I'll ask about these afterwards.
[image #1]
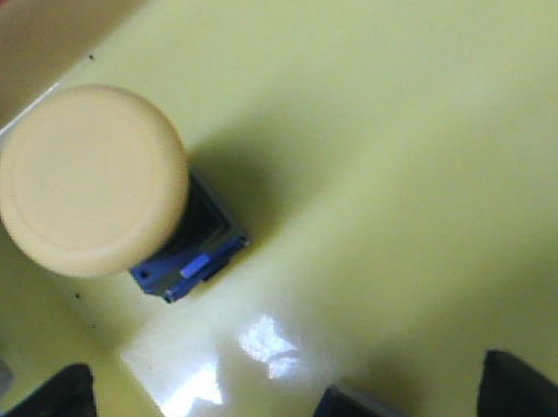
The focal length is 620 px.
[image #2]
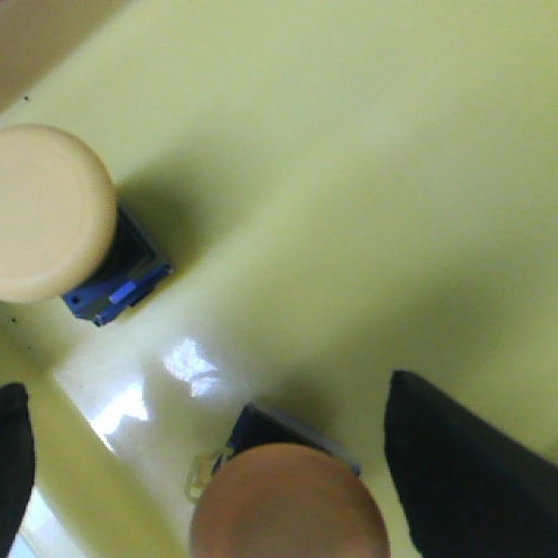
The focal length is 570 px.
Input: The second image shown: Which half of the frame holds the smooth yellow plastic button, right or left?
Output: left
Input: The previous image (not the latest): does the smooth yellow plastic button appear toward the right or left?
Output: left
